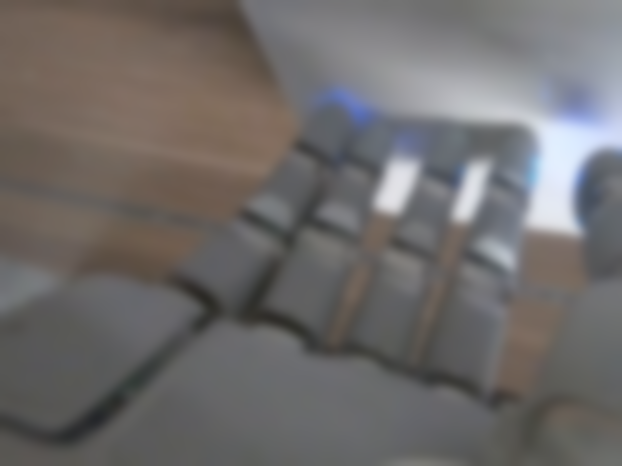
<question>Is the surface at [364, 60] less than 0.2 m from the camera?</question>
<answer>Yes.</answer>
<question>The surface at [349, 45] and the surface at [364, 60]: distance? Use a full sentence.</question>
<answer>Going straight from the surface at [349, 45] to the surface at [364, 60] covers 0.006 m.</answer>
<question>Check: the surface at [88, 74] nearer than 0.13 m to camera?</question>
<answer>No.</answer>
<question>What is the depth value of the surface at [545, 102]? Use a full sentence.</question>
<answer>The depth of the surface at [545, 102] is 0.154 m.</answer>
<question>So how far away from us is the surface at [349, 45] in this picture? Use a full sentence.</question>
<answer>From the lens, the surface at [349, 45] is about 0.171 m away.</answer>
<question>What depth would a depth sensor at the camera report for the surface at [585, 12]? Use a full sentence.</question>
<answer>The surface at [585, 12] has a depth from the camera of 0.126 m.</answer>
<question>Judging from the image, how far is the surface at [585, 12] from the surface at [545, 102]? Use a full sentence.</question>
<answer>The Euclidean distance from the surface at [585, 12] to the surface at [545, 102] measures 0.032 m.</answer>
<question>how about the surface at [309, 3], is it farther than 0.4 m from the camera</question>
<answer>No.</answer>
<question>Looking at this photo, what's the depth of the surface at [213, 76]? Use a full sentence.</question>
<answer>The distance between the lens and the surface at [213, 76] is 0.228 m.</answer>
